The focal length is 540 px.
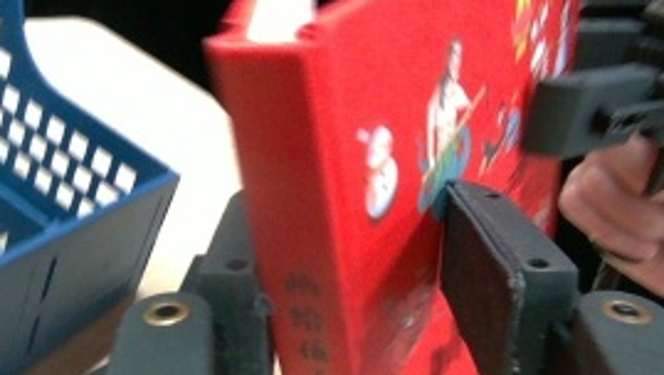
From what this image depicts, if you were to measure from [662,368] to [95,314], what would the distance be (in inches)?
11.02

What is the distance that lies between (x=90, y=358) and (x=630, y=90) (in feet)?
0.86

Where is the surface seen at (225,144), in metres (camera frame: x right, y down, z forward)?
(-0.104, -0.042, 0.522)

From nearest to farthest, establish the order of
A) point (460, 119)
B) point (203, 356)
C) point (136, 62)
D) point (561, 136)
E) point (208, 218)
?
point (203, 356), point (460, 119), point (561, 136), point (208, 218), point (136, 62)

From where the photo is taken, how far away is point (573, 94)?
0.14 metres

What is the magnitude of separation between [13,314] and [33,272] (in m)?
0.02

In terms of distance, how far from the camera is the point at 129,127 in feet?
1.53

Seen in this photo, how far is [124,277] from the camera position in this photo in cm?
28.9

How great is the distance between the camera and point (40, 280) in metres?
0.21

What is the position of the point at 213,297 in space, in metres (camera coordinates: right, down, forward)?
(-0.018, 0.016, 0.079)

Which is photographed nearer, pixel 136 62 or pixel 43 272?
pixel 43 272

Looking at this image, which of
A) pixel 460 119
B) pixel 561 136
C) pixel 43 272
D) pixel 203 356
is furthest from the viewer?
pixel 43 272

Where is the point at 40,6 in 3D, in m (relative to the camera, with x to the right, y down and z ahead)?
(-0.826, -0.515, 1.477)

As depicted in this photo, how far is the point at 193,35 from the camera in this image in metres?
1.46

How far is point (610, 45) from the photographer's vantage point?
20.9 cm

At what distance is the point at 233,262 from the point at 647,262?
22.8 centimetres

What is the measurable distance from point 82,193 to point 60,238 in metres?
0.10

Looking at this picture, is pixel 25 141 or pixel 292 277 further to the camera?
pixel 25 141

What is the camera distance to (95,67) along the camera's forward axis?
52.6 centimetres

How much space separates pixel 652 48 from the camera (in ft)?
0.67

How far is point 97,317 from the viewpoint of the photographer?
287 millimetres
